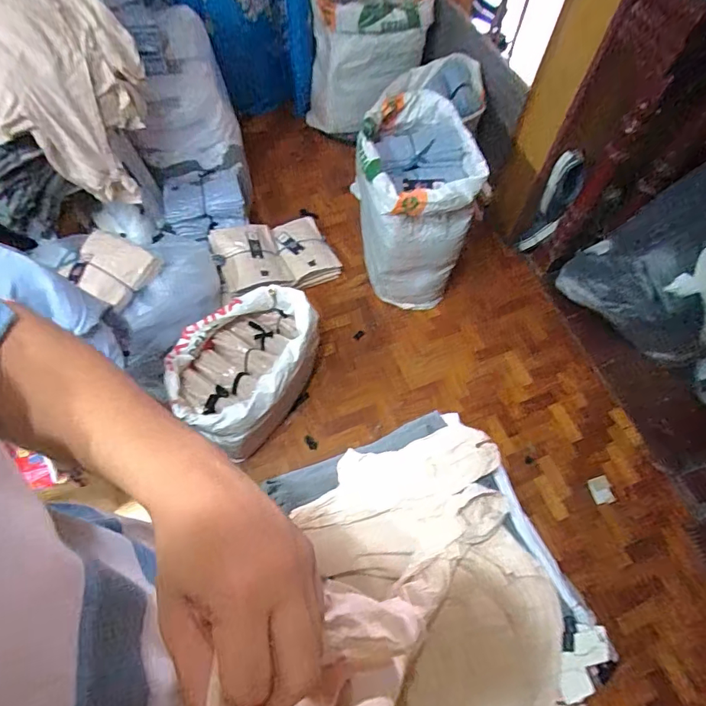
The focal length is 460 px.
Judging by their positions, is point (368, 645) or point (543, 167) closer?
point (368, 645)

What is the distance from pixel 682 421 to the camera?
1499mm

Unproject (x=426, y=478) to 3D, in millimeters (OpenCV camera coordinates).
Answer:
(116, 200, 740)

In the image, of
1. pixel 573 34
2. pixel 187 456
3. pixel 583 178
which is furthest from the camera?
pixel 583 178

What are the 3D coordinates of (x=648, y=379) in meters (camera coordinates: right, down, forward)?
(0.994, 0.088, 1.558)

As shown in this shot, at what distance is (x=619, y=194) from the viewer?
5.023ft

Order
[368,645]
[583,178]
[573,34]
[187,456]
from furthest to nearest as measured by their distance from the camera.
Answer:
[583,178]
[573,34]
[368,645]
[187,456]

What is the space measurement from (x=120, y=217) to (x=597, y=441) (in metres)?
1.626

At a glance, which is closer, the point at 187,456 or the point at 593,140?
the point at 187,456

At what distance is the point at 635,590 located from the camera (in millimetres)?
1258

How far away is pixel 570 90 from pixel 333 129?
92.1cm

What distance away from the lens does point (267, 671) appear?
0.718 ft

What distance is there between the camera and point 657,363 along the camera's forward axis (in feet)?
5.127

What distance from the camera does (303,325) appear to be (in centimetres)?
126.0

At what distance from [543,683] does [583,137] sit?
1.388 metres

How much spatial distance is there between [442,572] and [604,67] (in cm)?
128.4

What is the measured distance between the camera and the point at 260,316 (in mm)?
1344

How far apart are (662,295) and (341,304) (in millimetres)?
973

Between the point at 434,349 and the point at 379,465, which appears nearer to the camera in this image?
the point at 379,465

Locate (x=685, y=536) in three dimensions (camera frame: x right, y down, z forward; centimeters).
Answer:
(91.3, 50.2, 127.3)

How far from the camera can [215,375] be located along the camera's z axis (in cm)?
128.5

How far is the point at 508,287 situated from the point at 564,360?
35.2 centimetres

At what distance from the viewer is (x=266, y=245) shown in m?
1.598
